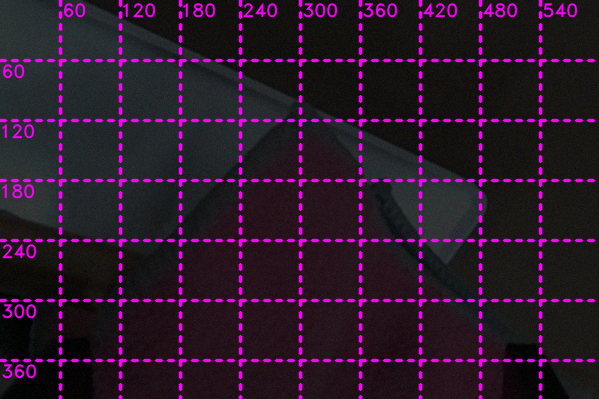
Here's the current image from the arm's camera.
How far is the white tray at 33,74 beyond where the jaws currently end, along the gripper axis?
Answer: Around 6.2 cm.
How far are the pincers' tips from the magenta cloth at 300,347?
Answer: Around 0.8 cm.
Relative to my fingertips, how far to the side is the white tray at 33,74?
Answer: 8.8 cm to the left.
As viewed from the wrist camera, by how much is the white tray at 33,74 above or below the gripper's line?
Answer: 7.1 cm up.
